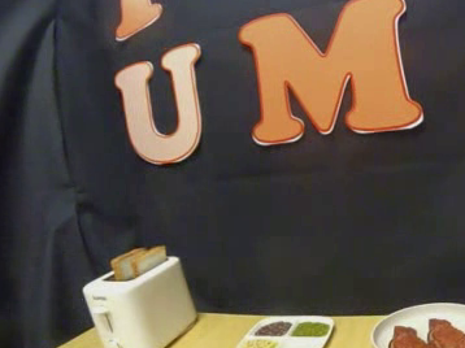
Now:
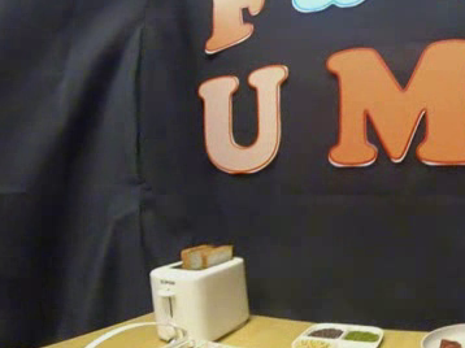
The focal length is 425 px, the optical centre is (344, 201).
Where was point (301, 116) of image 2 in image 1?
[220, 95]
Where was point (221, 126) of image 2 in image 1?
[141, 116]
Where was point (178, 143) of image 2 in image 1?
[103, 139]
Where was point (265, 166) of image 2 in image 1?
[190, 153]
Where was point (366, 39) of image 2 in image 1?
[280, 4]
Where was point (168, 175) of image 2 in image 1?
[99, 174]
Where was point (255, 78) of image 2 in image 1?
[168, 61]
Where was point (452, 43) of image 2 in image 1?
out of view
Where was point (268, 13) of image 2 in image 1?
out of view
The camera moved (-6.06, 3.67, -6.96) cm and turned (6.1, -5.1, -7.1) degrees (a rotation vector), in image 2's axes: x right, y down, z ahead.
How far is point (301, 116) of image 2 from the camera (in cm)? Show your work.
Match in image 1: (220, 95)
Lens distortion: too large to triangulate
Depth ≈ 98.4 cm
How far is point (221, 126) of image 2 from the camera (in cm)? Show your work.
Match in image 1: (141, 116)
Lens distortion: too large to triangulate
Depth ≈ 107.1 cm
